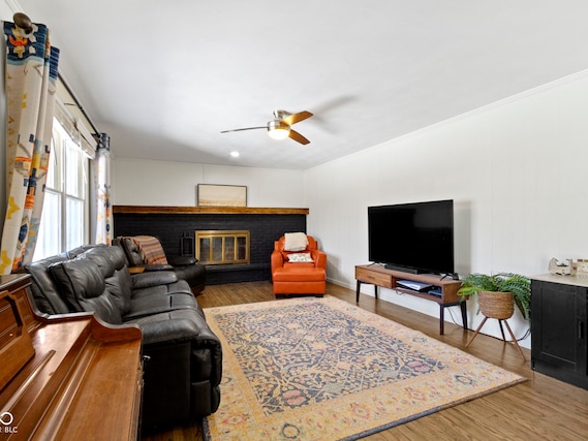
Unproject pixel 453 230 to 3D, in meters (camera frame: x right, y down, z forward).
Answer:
(1.66, 0.11, 3.25)

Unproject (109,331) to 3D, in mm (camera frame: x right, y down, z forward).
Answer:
(-719, 431, 1243)

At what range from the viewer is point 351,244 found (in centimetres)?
532

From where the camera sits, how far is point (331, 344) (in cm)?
292

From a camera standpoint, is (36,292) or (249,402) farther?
(249,402)

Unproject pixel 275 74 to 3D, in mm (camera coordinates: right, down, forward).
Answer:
(-145, -1158, 2506)

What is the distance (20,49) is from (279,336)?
2818 millimetres

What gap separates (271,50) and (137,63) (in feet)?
3.28

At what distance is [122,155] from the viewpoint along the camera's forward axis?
17.6 ft

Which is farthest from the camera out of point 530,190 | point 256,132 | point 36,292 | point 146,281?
point 256,132

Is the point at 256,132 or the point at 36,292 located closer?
the point at 36,292

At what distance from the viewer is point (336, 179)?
5.72m

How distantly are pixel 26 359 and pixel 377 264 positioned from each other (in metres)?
4.06

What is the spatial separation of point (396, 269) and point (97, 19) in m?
3.66

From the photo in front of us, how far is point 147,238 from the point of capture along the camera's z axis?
497 centimetres

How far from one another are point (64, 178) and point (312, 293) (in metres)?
3.38

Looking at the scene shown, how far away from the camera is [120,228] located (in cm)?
553

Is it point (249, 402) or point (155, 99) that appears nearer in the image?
point (249, 402)

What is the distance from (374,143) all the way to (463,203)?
1617 mm

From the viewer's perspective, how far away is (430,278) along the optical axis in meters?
3.38

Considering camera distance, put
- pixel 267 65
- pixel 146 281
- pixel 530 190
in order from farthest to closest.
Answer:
pixel 146 281, pixel 530 190, pixel 267 65

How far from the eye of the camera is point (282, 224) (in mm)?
6601

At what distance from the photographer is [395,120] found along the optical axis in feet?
11.8
